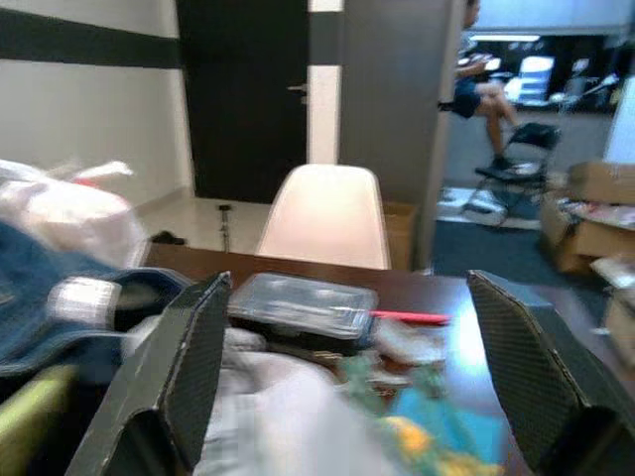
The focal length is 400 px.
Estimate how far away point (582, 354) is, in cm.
7.5
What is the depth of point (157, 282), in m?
0.248
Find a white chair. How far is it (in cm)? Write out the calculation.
Pixel: (327, 212)
Opposite edges: (271, 207), (384, 219)
Span in the image = √((384 - 271)² + (219 - 207)²) = 114 px
True span ≈ 29.4 cm
Distance from the camera = focal length × true span / span in the image = 400 × 29.4 / 114 = 103.2 cm
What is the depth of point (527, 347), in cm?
8.2
